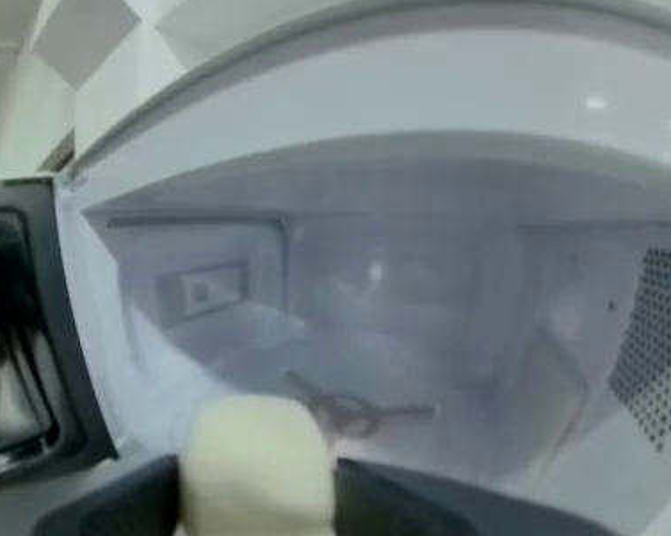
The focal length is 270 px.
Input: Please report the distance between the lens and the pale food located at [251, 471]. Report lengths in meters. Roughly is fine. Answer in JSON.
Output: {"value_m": 0.07}
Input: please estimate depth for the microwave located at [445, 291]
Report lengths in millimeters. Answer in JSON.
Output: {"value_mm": 329}
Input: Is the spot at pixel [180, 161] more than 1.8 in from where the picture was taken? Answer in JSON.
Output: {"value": true}
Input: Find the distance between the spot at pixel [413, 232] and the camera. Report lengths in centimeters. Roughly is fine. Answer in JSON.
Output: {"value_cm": 32}
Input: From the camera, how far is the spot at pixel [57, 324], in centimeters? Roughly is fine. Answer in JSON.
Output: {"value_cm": 12}
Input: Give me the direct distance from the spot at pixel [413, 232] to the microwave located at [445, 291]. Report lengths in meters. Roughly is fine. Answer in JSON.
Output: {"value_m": 0.08}
